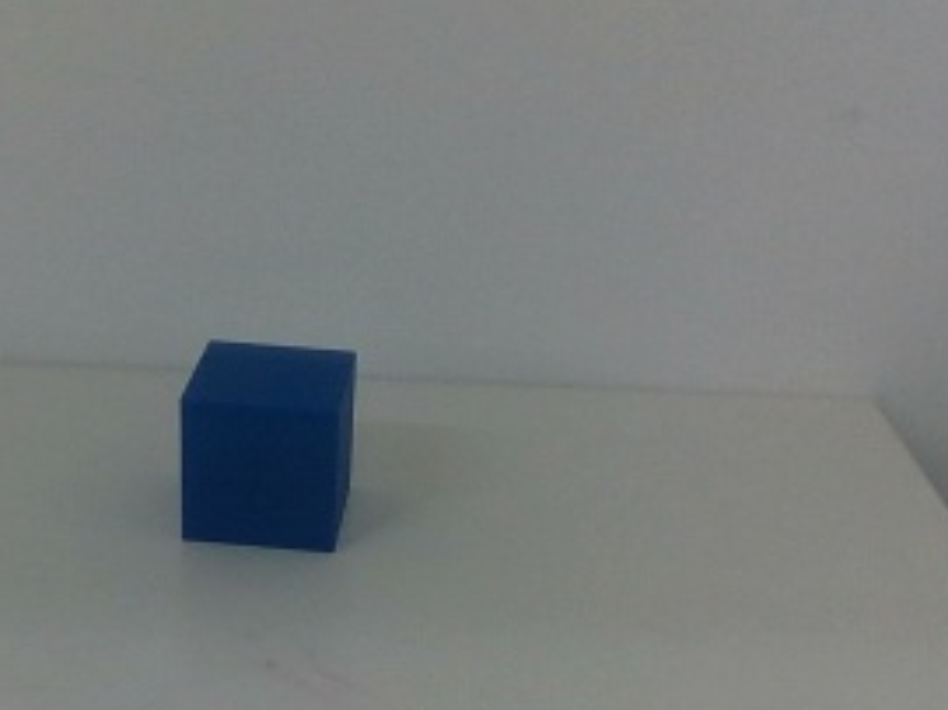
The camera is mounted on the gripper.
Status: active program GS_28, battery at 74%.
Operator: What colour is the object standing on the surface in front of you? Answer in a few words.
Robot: Dark blue
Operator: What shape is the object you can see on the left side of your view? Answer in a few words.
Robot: A cube
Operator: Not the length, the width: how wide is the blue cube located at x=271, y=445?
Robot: 0.053m
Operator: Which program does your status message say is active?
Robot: The active program is GS_28.
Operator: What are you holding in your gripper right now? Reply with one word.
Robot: Nothing
